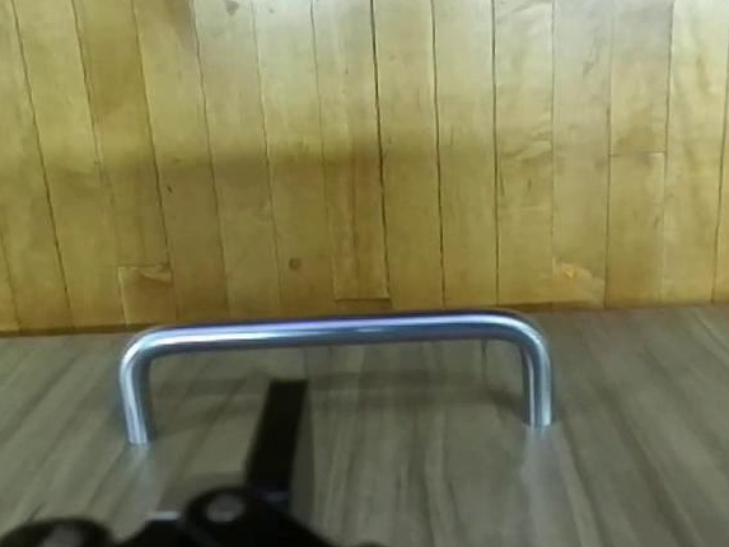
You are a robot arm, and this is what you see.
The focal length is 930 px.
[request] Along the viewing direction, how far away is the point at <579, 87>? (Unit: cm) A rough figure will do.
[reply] around 97 cm
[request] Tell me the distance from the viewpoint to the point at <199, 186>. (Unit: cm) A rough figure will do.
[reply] around 102 cm
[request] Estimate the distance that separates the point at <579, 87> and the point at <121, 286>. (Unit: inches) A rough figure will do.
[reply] around 21 in
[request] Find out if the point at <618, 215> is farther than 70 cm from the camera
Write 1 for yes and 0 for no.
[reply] 1
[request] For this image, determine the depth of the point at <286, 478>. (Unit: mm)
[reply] around 127 mm
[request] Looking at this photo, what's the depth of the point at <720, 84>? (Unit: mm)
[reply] around 964 mm
